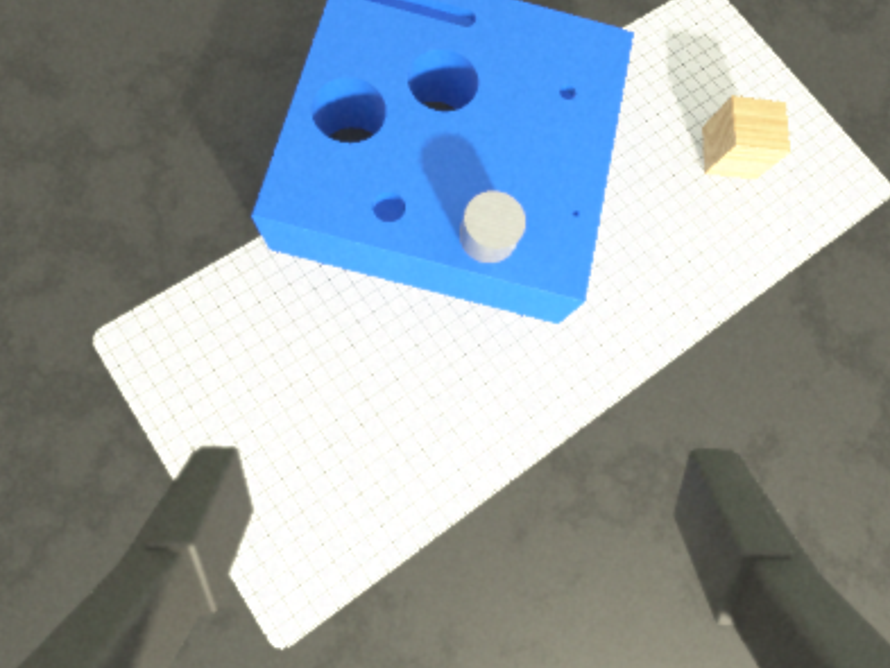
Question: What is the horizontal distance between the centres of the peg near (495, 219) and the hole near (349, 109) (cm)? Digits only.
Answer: 11.0

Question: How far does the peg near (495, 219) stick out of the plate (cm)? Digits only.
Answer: 2.2

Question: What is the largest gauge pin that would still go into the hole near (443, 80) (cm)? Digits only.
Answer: 4.3

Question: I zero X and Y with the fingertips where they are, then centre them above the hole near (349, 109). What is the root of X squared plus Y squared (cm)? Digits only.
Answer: 21.0

